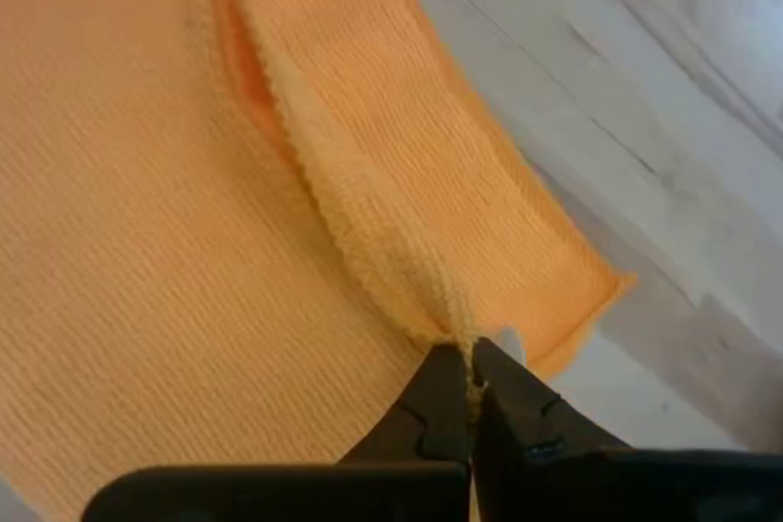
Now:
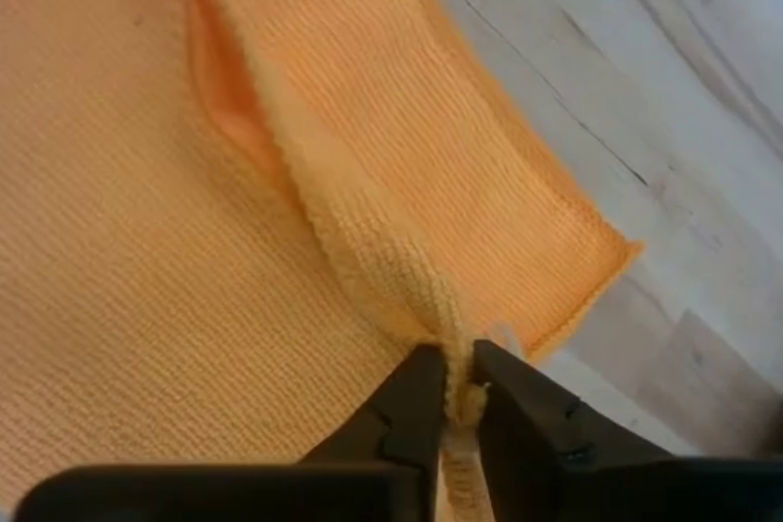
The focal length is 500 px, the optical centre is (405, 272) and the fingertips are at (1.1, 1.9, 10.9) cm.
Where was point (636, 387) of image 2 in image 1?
[670, 373]
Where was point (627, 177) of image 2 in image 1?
[635, 165]
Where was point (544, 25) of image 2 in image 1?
[550, 32]
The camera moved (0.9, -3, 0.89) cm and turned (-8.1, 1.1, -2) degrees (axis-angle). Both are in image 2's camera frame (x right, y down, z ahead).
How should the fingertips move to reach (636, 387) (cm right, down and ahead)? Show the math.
Same point in image 1: (670, 373)
Lens distortion: small
With the camera's turn undone = (670, 373) rotated by (8.1, -1.1, 2) degrees = (651, 309)
Disparity in y = 309 - 387 = -78 px
Pixels from centre = 309 - 272 = 37 px
Depth = (focal length * move down - pixels from centre * move ahead) / disparity = (500 * (-3) - 37 * 0.89) / (-78) = (-1500 - 32.93) / (-78) = -1532.93 / (-78) = 19.7 cm
Right of the camera = (x - centre x) * depth / focal length = (636 - 405) * 19.7 / 500 = 9.1 cm
Down from the camera = (y - centre y) * depth / focal length = (387 - 272) * 19.7 / 500 = 4.5 cm
From the fingertips = (right, down, depth) - fingertips = (9.1, 4.5, 19.7) - (1.1, 1.9, 10.9) = (8.0, 2.6, 8.8) cm
Between the fingers? no
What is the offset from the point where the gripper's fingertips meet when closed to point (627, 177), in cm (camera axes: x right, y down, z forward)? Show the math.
Same point in image 1: (635, 165)
Lens distortion: small
With the camera's turn undone = (635, 165) rotated by (8.1, -1.1, 2) degrees = (637, 98)
Disparity in y = 98 - 177 = -79 px
Pixels from centre = 98 - 272 = -174 px
Depth = (focal length * move down - pixels from centre * move ahead) / disparity = (500 * (-3) - (-174) * 0.89) / (-79) = (-1500 - (-154.86)) / (-79) = -1345.14 / (-79) = 17.0 cm
Right of the camera = (x - centre x) * depth / focal length = (627 - 405) * 17.0 / 500 = 7.5 cm
Down from the camera = (y - centre y) * depth / focal length = (177 - 272) * 17.0 / 500 = -3.2 cm
From the fingertips = (right, down, depth) - fingertips = (7.5, -3.2, 17.0) - (1.1, 1.9, 10.9) = (6.4, -5.1, 6.1) cm
Between the fingers? no
